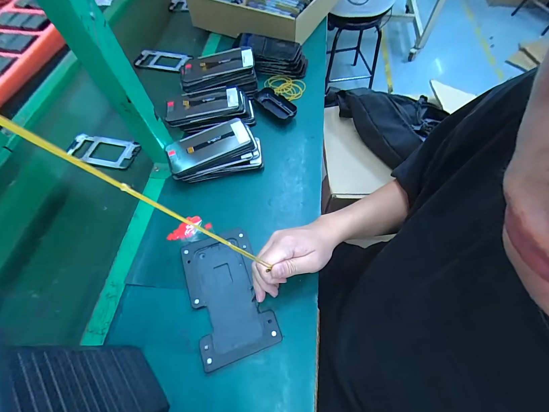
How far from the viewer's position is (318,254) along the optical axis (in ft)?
1.07

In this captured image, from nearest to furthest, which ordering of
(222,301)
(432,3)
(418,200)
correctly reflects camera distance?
(418,200), (222,301), (432,3)

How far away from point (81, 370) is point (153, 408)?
11.0 centimetres

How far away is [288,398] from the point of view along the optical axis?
1.098ft

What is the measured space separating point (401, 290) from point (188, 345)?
301mm

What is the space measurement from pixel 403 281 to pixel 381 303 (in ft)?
0.18

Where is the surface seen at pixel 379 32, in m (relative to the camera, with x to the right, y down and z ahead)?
(0.729, -1.207, 1.750)

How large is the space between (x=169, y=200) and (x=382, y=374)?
16.93 inches

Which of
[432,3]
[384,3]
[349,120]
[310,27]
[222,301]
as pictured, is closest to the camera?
[222,301]

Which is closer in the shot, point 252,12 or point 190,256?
point 190,256

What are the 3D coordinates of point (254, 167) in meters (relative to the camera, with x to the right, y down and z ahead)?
(-0.039, -0.076, 0.496)

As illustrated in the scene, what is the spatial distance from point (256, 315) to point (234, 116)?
0.40 m

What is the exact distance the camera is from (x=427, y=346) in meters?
0.26

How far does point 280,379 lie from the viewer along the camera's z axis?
1.126ft

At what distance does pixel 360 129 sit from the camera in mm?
590

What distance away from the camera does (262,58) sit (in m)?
0.62

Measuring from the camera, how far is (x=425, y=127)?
1.667ft

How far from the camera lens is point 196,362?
0.35 meters

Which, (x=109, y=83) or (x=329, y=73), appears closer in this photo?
(x=109, y=83)

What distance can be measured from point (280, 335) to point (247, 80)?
1.716 feet

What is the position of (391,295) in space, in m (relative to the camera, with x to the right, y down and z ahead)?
(0.155, 0.120, 0.335)

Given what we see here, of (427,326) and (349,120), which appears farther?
(349,120)

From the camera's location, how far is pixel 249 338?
0.36 metres
